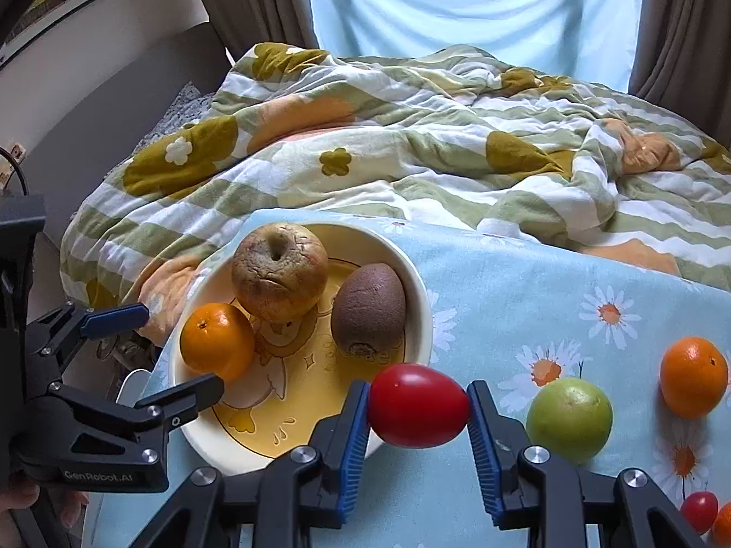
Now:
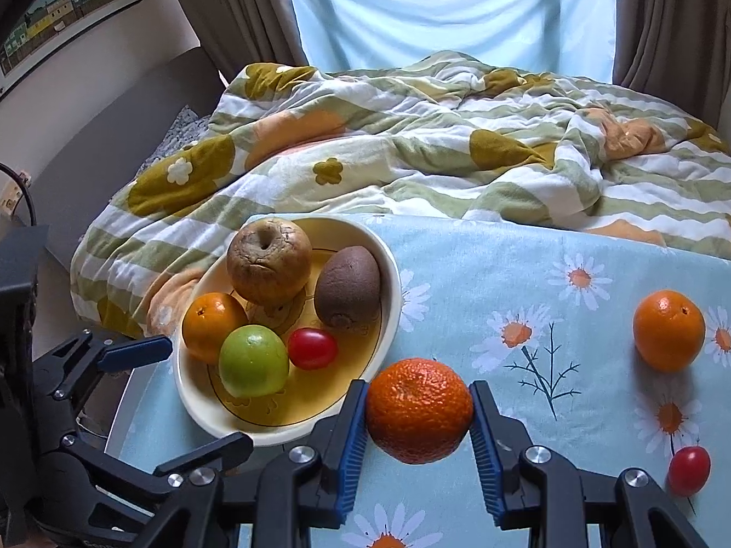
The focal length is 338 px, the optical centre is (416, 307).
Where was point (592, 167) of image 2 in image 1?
[609, 180]
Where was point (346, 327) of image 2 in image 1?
[366, 357]
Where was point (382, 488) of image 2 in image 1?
[402, 528]
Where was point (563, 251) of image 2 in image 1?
[593, 282]
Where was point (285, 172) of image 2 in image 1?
[290, 160]
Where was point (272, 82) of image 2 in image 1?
[280, 63]
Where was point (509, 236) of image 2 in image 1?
[539, 261]
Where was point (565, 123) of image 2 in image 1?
[582, 131]
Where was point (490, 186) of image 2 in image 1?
[507, 193]
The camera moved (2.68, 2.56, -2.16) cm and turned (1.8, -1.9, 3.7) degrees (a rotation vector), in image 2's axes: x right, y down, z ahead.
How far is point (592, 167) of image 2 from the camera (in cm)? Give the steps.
In image 1: (609, 180)
Lens distortion: too large to triangulate
Depth by eye ≈ 57.0 cm
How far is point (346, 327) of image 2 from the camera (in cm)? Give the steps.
In image 1: (366, 357)
Lens distortion: small
Without the rotation = (366, 357) rotated by (-1.8, 1.9, -3.7) degrees = (381, 370)
Parallax in y = 370 - 327 = 43 px
Pixels from centre = 370 - 307 = 63 px
Depth = (focal length * move down - pixels from centre * move ahead) / parallax = (338 * 2.56 - 63 * (-2.16)) / 43 = (865.28 - (-136.08)) / 43 = 1001.36 / 43 = 23.3 cm
